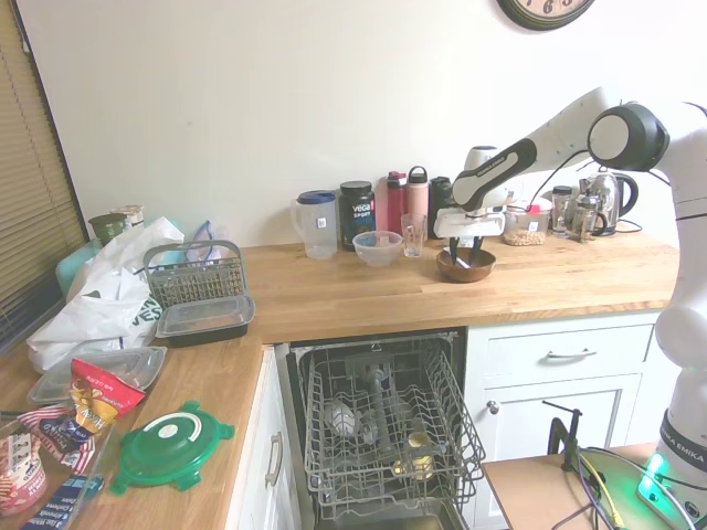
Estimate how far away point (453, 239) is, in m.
1.243
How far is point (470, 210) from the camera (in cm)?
105.0
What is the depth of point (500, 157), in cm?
93.8
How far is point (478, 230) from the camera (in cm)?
123.2
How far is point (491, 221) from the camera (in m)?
1.226
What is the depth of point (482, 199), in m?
1.018
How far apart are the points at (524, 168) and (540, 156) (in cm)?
3.9
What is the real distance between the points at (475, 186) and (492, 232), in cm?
27.6
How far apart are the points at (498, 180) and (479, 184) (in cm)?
5.3
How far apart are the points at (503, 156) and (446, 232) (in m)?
0.326
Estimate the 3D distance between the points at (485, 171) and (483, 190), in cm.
4.3
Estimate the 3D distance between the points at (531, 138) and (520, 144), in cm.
2.3
